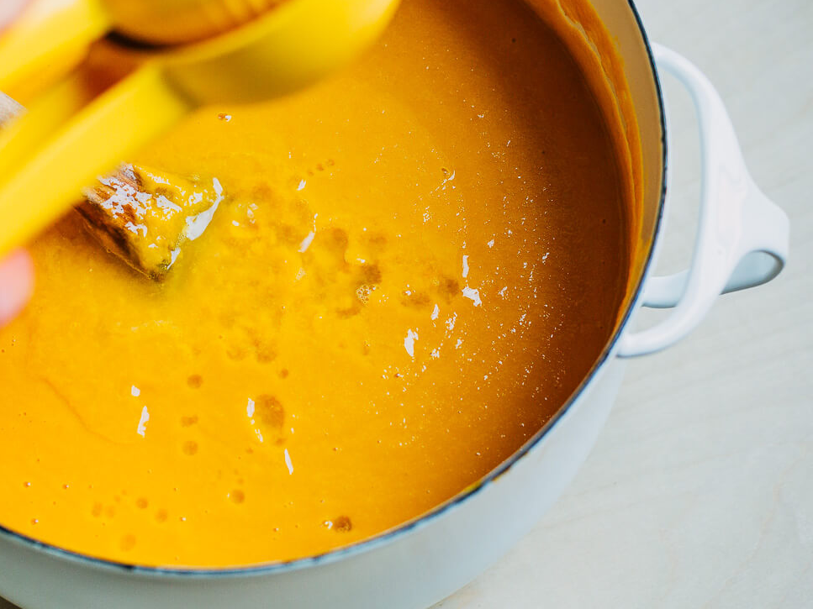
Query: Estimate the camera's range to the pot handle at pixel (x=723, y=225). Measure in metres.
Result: Approx. 0.36 metres.
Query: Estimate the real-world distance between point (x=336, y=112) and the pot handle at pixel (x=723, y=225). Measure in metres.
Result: Approx. 0.15 metres.
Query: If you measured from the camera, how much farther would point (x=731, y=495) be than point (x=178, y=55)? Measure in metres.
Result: Approx. 0.14 metres.
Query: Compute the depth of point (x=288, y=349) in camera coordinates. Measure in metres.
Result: Approx. 0.42 metres.
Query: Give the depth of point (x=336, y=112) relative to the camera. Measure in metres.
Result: Approx. 0.46 metres.
